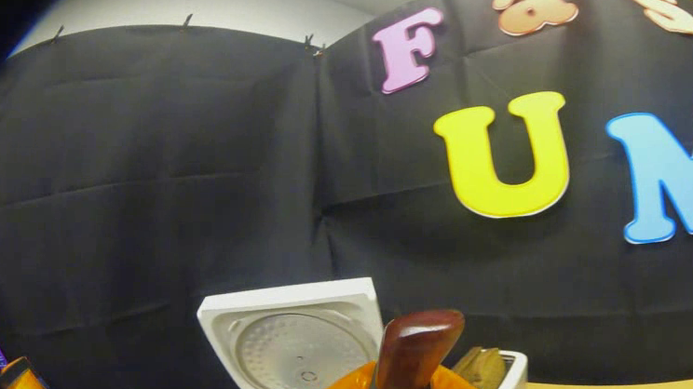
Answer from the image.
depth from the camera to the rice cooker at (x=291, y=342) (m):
0.318
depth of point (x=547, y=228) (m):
0.528
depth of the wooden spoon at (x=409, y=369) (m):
0.079
